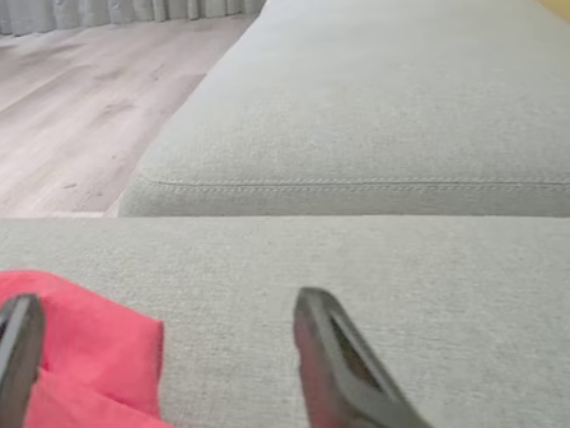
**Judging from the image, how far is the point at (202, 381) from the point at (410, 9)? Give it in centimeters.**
97.8 cm.

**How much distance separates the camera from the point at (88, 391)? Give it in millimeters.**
177 mm.

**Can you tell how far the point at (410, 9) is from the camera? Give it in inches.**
43.8 in.

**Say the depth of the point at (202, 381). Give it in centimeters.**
25.1 cm.

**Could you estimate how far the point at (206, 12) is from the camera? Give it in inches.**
142.4 in.

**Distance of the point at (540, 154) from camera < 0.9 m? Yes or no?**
Yes.

